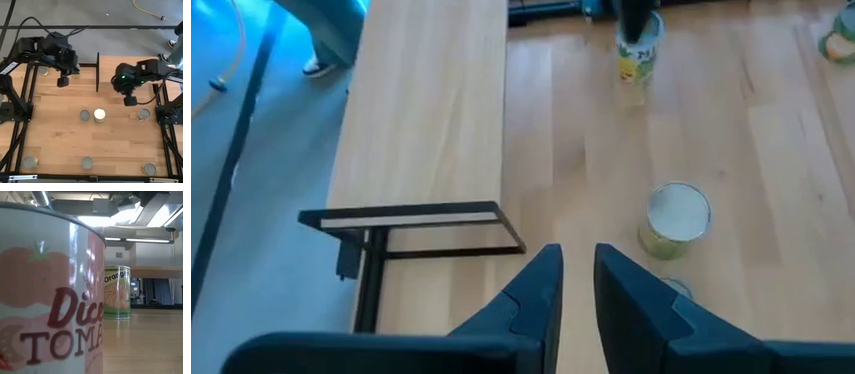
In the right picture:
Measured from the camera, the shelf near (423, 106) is 18.2 in away.
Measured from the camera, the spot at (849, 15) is 20.1 in away.
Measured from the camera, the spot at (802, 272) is 17.7 in away.
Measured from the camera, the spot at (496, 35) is 19.2 in away.
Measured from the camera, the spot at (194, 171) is 70.7 in away.
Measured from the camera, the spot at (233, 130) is 72.8 in away.
